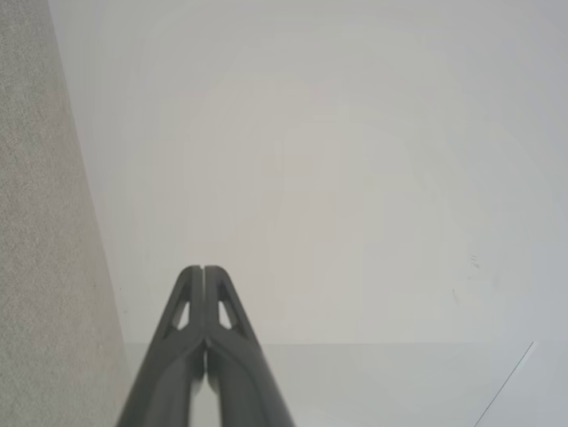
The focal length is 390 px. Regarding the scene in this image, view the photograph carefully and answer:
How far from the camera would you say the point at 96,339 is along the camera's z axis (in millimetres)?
380

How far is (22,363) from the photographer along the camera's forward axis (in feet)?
0.738

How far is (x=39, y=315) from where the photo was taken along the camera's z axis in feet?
0.832

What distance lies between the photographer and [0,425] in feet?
0.645

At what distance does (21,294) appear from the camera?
229 millimetres

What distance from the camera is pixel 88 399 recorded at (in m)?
0.345

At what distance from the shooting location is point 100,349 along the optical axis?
395 millimetres

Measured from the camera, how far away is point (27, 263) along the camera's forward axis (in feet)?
0.778

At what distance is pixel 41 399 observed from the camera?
0.249 meters
